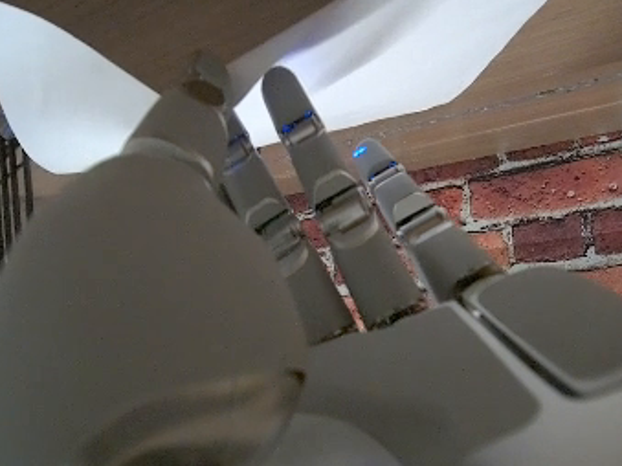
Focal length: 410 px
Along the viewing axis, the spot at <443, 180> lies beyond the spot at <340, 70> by 39.6cm.
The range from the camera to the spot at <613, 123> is 51.0cm.
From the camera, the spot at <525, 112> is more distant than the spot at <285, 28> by 21.7cm.
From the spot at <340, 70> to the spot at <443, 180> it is 43.5cm.
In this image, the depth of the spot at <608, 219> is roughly 57.1cm.
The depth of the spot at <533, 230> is 59.9cm.
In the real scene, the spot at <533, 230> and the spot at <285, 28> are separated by 52.8cm, point to point.
